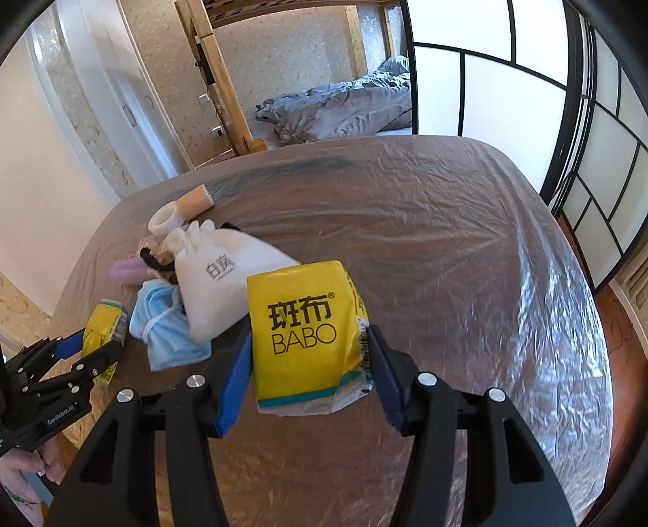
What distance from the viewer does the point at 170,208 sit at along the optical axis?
249 mm

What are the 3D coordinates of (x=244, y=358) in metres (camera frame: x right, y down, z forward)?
(-0.028, 0.034, 0.093)

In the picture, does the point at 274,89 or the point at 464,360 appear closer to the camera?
the point at 464,360

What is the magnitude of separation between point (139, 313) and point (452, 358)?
197 mm

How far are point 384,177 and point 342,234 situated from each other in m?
0.083

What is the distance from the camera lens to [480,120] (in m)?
0.694

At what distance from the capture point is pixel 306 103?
5.104 ft

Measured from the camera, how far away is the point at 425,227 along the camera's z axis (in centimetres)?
17.3

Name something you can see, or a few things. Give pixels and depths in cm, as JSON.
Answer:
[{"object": "crumpled blue face mask", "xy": [162, 320], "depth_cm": 13.7}, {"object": "white drawstring pouch", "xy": [219, 276], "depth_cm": 14.1}]

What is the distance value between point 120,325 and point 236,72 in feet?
8.489

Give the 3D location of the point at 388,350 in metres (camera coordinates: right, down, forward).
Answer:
(0.029, 0.030, 0.091)

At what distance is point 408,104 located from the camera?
112.3 cm

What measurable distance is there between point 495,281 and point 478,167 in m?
0.149

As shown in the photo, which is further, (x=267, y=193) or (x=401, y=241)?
(x=267, y=193)

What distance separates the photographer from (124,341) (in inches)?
6.66

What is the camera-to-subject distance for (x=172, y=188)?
313 millimetres

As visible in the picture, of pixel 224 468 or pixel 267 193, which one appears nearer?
pixel 224 468

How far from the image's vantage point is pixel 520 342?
10.8cm
